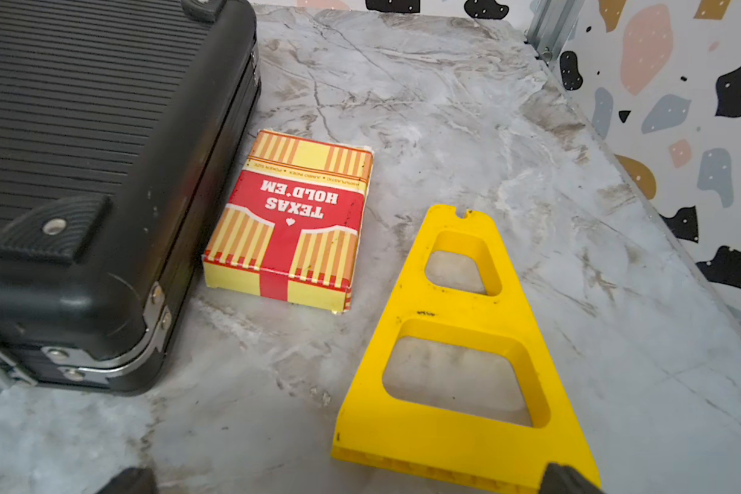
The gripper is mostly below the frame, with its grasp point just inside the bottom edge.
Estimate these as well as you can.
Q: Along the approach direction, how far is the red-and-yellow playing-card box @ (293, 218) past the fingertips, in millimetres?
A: 120
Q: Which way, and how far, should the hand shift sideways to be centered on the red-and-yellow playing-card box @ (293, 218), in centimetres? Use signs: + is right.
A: -2.9
